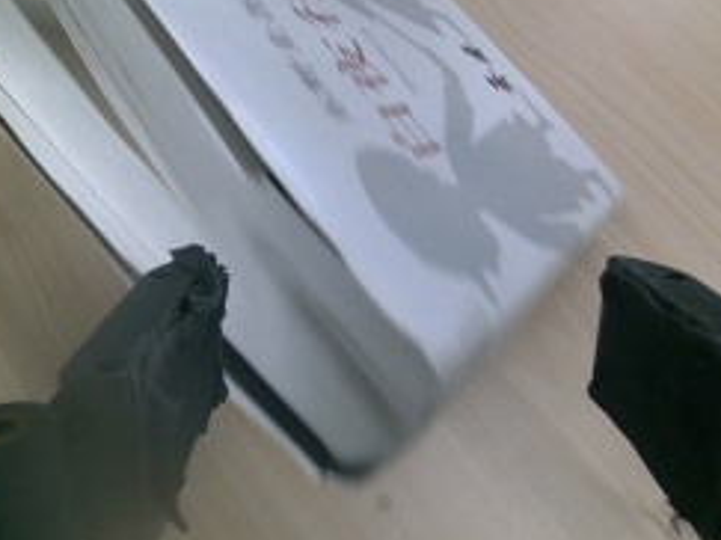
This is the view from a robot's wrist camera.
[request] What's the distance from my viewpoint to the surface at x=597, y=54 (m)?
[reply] 0.355 m.
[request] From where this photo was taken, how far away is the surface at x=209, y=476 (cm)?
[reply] 24.1 cm.
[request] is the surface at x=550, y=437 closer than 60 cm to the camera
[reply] Yes.
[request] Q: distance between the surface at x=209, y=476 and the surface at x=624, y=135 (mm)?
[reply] 259 mm.
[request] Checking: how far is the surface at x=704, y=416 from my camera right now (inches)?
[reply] 3.0 in.
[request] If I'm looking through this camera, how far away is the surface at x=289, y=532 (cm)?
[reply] 23.5 cm.
